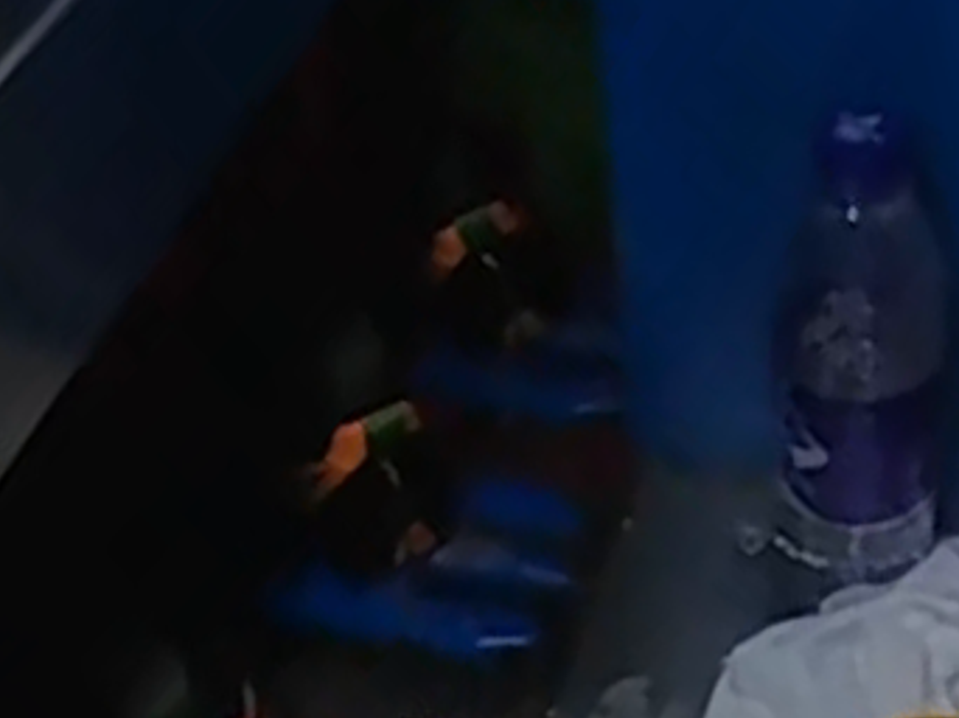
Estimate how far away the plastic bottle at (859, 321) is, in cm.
67.5
